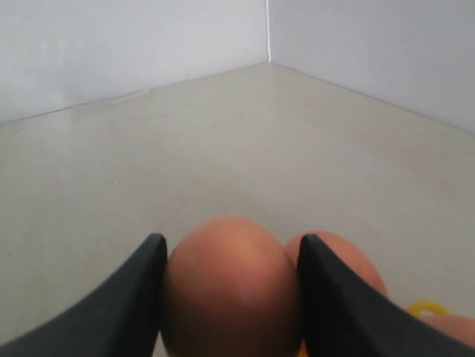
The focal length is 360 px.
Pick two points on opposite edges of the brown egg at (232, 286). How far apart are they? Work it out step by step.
Real size ≈ 3.7 cm
Opposite edges: (163, 286), (298, 286)
Size in the image = 298 − 163 = 135 px
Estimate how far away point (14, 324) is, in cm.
21.4
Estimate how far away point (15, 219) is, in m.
0.31
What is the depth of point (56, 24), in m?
0.49
